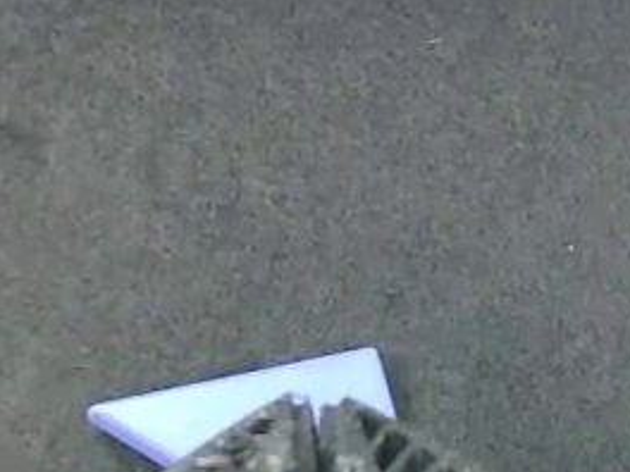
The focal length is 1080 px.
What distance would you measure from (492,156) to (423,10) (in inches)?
1.39

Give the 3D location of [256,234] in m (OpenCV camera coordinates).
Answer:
(-0.011, 0.000, 0.198)

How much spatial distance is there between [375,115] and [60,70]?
5.9cm

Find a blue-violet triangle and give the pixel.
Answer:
(251,396)

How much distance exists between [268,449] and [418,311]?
77 mm

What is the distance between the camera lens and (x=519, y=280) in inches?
7.96

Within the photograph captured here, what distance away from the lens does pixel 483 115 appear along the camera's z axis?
0.710 feet

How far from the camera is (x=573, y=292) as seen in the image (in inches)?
7.98

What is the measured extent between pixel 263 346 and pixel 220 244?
21mm

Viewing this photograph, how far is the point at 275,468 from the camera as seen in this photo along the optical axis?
12.2cm

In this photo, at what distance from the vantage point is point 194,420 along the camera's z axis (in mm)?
175

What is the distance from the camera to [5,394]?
0.590ft

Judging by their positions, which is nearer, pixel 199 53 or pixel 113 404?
pixel 113 404

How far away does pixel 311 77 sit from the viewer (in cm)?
21.4

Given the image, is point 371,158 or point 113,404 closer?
point 113,404

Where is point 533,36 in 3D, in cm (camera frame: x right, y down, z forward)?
(4.6, -4.2, 22.6)

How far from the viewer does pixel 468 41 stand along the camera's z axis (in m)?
0.223
